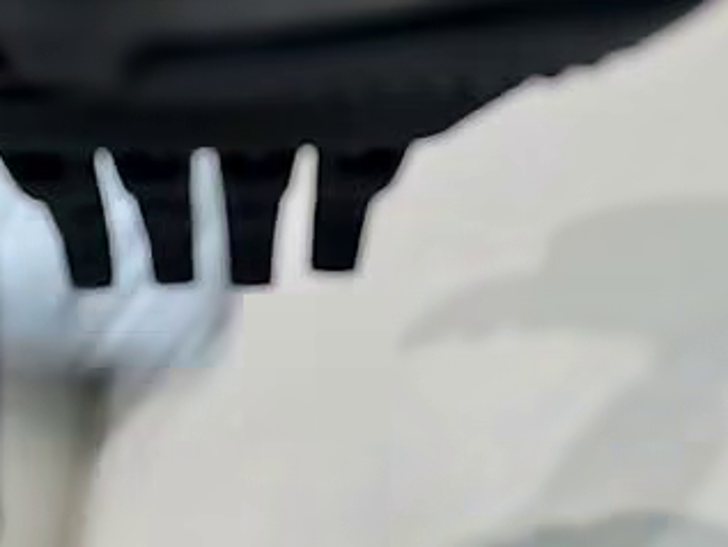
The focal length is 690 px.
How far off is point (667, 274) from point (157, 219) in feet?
0.777

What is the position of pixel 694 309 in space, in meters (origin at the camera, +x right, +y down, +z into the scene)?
(0.119, 0.013, 0.282)

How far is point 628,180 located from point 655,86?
0.048 m

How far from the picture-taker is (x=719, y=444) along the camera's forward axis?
256 mm

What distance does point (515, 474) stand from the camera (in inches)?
11.72

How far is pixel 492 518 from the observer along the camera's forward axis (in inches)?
11.61

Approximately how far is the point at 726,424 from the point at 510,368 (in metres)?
0.085

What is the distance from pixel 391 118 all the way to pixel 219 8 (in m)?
0.025

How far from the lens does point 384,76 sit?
64 mm

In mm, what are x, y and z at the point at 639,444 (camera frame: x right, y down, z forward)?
(97, 62, 272)

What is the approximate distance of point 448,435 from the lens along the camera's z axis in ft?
1.071

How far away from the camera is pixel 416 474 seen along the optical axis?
0.329m

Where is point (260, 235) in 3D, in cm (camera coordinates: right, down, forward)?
(-1.8, -0.7, 11.9)

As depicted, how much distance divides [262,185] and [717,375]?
216 millimetres

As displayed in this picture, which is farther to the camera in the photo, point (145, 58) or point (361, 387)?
point (361, 387)

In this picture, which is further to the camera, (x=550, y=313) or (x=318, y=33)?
(x=550, y=313)

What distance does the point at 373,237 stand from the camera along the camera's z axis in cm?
42.4

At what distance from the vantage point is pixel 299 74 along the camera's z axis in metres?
0.062

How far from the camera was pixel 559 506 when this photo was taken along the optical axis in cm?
28.0

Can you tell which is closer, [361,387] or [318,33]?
[318,33]

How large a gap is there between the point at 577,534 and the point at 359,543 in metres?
0.106
